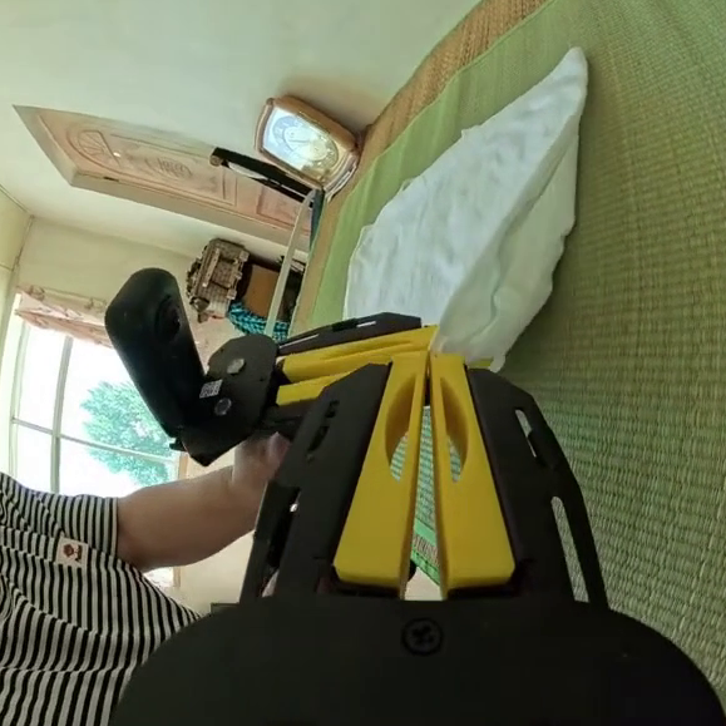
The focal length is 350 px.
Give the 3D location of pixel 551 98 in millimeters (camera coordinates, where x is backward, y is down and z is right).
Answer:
(-302, -317, 207)

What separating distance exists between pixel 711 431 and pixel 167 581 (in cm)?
477.0

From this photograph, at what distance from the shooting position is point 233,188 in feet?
6.55

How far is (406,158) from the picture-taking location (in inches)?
27.81

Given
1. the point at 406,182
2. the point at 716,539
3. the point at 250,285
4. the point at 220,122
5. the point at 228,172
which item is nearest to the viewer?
the point at 716,539

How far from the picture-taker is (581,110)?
0.855ft

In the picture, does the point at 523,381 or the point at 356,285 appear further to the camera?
the point at 356,285

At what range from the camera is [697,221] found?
0.510 ft

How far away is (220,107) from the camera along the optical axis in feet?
3.73

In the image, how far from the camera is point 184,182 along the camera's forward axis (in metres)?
1.98

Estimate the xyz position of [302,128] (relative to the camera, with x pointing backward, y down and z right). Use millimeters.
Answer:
(-1130, -854, -251)

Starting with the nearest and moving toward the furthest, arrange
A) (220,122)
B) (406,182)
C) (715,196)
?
(715,196), (406,182), (220,122)

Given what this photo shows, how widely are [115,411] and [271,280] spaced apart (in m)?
2.20

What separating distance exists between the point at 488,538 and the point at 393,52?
1.18 m

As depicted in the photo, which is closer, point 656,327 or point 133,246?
point 656,327

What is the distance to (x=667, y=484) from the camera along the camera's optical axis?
14.7 centimetres

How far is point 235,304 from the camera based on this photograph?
2802 millimetres

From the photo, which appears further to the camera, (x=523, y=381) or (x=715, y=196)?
(x=523, y=381)

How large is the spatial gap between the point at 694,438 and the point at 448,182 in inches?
19.28

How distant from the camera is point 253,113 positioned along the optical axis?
1161 millimetres

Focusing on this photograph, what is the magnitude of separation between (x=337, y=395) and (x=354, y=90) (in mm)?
1260

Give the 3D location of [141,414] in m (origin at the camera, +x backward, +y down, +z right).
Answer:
(-3.338, 0.519, -2.363)
